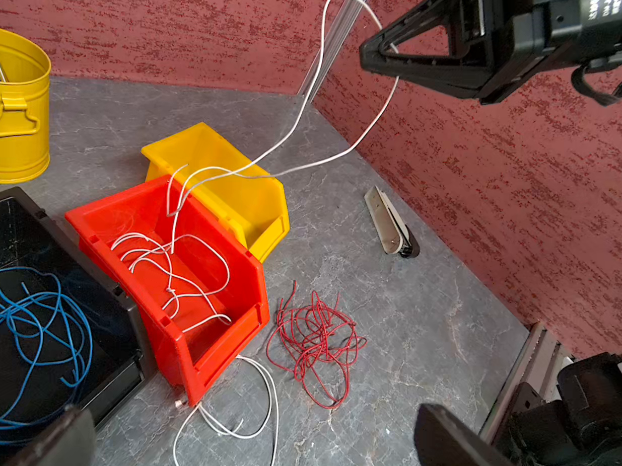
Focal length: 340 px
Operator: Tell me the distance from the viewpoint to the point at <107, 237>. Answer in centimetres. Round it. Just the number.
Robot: 31
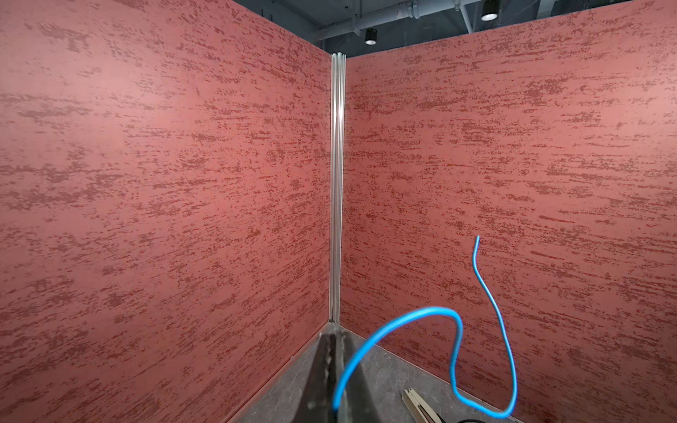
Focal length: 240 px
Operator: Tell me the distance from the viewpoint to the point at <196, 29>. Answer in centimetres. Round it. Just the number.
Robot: 43
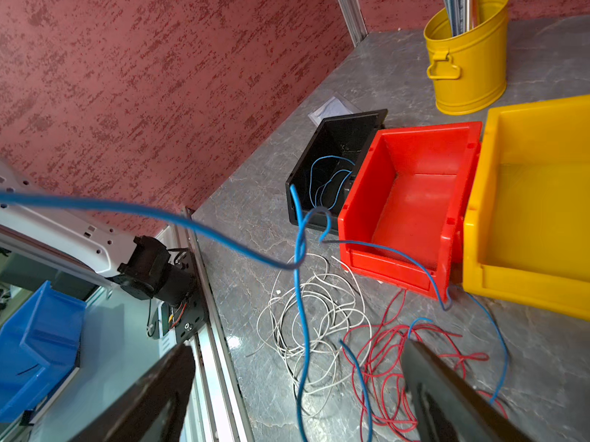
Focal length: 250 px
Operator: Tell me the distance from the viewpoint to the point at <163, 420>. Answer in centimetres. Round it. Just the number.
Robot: 8
